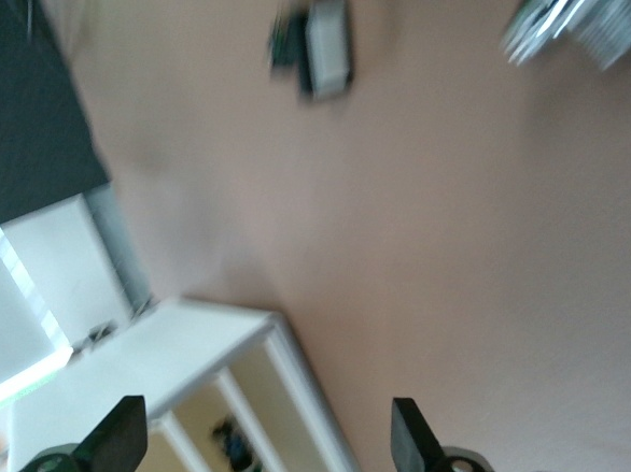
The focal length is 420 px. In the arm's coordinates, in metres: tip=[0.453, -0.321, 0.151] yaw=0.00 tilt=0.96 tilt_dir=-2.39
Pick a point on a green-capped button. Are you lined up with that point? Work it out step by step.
Green-capped button: pixel (239, 460)
Going straight down, the gripper lands at: (466, 245)
Error right in the image ≈ -0.152 m
Error up in the image ≈ -0.352 m
Image right, in the arm's axes = (cos(yaw), sin(yaw)) = (cos(0.00), sin(0.00)) = (1.000, 0.000)
Image up, in the arm's axes = (-sin(yaw), cos(yaw)) = (0.000, 1.000)
Move = error right × image right + error up × image up = -0.152 × (1.000, 0.000) + (-0.352) × (0.000, 1.000) = (-0.152, -0.352) m
Target = tip + move = (0.453, -0.321) + (-0.152, -0.352) = (0.301, -0.673) m
Distance to move = √((-0.152)² + (-0.352)²) = 0.383 m
Lined up (within 0.02 m)? 0.383 ≥ 0.02, so no
